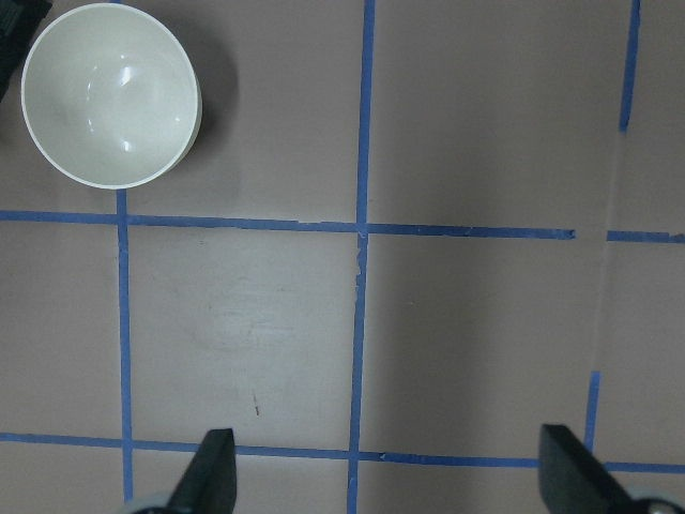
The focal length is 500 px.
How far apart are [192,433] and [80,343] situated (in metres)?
0.149

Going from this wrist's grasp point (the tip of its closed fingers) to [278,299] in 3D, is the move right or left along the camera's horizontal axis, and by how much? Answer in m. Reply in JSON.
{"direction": "left", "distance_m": 0.080}

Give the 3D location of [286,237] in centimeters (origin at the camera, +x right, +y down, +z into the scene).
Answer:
(-5.9, -2.2, 49.3)

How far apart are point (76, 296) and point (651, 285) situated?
576mm

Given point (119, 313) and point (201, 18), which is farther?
point (119, 313)

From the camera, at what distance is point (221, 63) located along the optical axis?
47.5cm

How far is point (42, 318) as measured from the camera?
513 millimetres

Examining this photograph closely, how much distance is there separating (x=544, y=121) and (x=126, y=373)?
0.487 m

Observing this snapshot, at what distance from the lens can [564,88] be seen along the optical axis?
46.3cm

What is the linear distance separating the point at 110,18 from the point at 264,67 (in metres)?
0.135

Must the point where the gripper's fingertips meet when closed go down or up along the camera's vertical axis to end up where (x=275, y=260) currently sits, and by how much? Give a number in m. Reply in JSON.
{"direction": "up", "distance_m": 0.056}

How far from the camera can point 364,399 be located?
512 mm

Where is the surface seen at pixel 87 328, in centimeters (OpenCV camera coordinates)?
(-26.7, 7.2, 51.3)

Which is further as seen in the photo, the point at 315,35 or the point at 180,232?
the point at 180,232

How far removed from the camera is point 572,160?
0.472m

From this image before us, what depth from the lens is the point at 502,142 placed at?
0.472m

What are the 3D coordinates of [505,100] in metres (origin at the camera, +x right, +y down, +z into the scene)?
(0.151, -0.150, 0.467)

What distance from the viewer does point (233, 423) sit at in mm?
521

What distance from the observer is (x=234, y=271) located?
49.9 centimetres

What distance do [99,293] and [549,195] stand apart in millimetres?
460

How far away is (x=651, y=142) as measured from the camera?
0.467 m

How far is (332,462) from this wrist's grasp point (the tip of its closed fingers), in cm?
39.5

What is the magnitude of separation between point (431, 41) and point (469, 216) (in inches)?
6.61

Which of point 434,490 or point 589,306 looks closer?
point 589,306

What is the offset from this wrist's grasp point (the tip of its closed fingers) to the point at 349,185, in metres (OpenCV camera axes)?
(-0.008, -0.129, 0.323)
